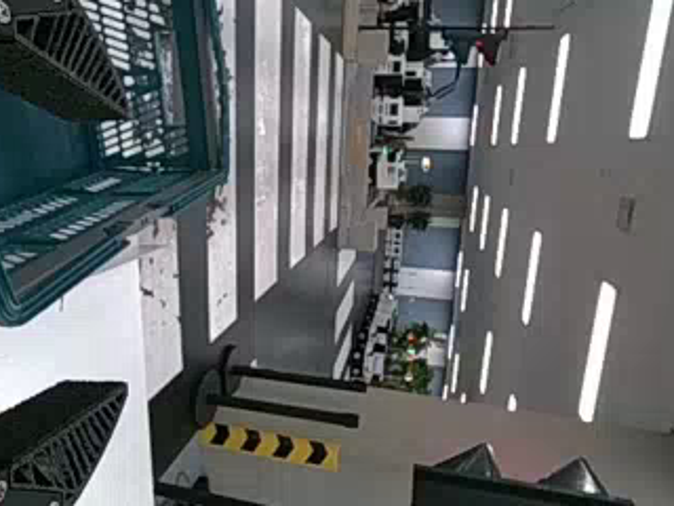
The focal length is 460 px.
the spot at (554, 319) minus the spot at (180, 374) depth (feet): 9.6
depth to the spot at (283, 357) (feet): 14.0
the spot at (554, 319) to the spot at (283, 357) dist (feet): 10.0
nearer the camera, the spot at (565, 245) or the spot at (496, 72): spot at (565, 245)
camera-to-spot at (613, 302) distance (feet): 12.4
Distance (the spot at (496, 72), the spot at (325, 47)) (feet): 23.2
distance from camera to the spot at (325, 47) (feet): 15.9
